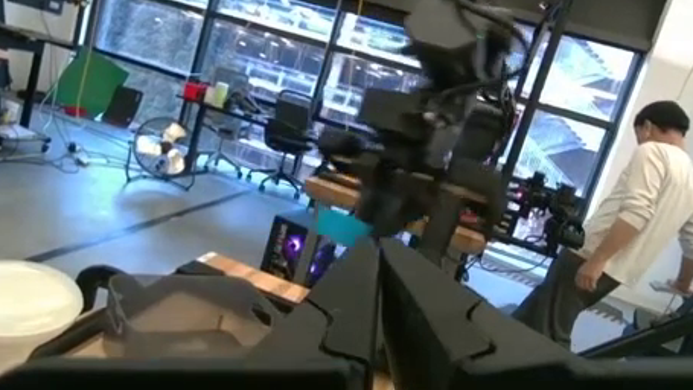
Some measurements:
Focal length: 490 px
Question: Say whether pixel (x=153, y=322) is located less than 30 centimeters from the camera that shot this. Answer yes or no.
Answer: No.

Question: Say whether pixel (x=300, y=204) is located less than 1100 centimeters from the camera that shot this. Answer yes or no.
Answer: Yes.

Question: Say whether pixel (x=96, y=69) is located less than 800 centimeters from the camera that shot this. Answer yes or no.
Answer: Yes.

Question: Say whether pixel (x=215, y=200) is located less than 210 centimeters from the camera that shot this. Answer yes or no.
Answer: No.

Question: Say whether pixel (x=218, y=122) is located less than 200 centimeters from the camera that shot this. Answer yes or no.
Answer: No.

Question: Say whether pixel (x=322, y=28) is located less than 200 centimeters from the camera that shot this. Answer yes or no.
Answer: No.

